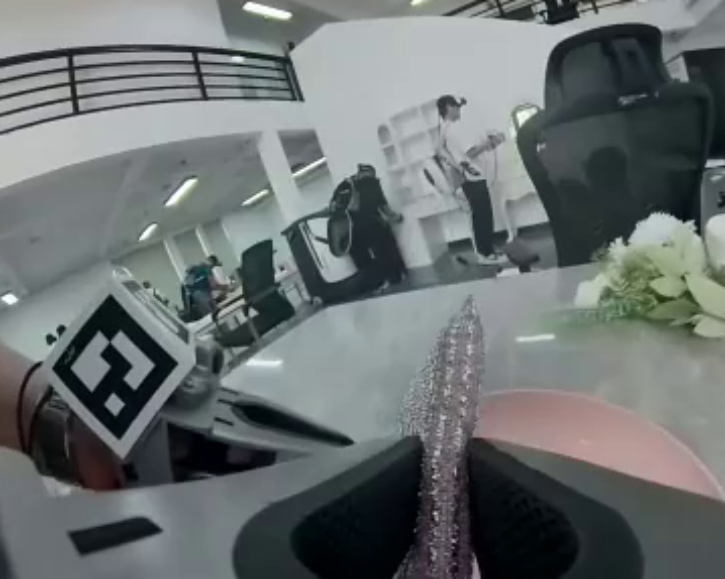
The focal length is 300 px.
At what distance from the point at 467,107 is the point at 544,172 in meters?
3.035

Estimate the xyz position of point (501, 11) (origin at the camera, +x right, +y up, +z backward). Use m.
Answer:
(1.647, 3.883, -3.041)

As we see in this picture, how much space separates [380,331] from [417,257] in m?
3.468

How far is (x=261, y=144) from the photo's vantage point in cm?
397.3

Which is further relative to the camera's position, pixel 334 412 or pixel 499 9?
pixel 499 9

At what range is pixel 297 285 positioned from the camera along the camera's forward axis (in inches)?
167.04

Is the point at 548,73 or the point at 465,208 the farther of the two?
the point at 465,208

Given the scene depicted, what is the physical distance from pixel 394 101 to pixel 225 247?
3.541 m

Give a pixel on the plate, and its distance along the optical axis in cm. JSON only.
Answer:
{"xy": [604, 440], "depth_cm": 14.6}

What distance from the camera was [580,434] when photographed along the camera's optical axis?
162 millimetres

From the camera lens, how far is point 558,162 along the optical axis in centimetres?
54.8

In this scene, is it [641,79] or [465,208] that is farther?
[465,208]

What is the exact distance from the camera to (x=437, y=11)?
352.6 centimetres

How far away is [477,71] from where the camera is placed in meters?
2.754

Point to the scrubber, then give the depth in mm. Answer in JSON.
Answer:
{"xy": [449, 432], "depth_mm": 98}

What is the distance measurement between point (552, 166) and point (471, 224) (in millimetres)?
2969

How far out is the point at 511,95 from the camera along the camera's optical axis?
264.8 centimetres

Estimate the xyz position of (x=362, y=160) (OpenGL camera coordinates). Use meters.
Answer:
(-0.047, 1.691, -3.919)

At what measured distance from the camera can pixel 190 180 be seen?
4.397m
